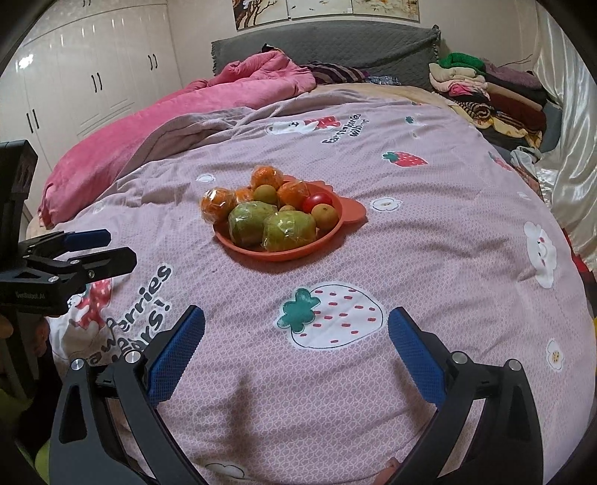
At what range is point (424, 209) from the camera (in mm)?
217

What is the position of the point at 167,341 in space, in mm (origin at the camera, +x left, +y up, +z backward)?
(52, -38, -76)

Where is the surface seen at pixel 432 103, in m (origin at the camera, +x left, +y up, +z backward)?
(-0.627, 0.655, -0.759)

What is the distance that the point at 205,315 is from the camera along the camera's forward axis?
7.04 inches

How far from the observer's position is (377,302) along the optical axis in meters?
0.163

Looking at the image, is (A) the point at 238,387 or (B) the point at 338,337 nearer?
(A) the point at 238,387

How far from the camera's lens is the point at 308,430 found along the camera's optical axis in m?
0.103

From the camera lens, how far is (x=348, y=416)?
0.350 feet

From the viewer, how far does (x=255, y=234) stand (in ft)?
0.703

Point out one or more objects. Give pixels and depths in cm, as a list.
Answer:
- red tomato (317, 200): 24.0 cm
- pink strawberry-print quilt (429, 243): 19.2 cm
- orange plate (261, 256): 18.9 cm
- pink blanket (168, 116): 46.2 cm

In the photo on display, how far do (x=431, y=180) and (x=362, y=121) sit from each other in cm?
31.8

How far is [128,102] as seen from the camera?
1.587m

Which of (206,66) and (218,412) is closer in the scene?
(218,412)

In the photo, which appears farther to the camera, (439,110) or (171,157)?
(439,110)

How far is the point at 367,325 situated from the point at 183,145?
0.525m

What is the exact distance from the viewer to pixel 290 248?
0.194 metres

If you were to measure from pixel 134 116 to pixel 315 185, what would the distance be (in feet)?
1.961

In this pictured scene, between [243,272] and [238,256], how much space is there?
21 mm
